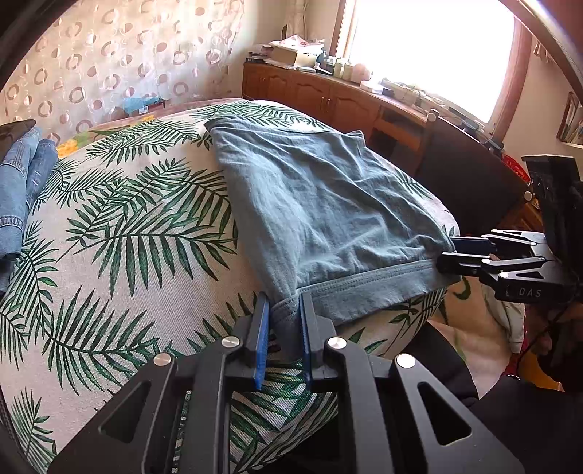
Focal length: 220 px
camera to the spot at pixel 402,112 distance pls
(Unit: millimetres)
932 mm
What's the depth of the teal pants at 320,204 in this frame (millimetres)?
190 mm
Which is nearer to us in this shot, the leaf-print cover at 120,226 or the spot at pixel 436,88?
the leaf-print cover at 120,226
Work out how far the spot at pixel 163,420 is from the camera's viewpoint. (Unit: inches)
1.7 in
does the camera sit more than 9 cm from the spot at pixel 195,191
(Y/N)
Y
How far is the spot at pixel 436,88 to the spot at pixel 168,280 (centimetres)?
175.7 cm
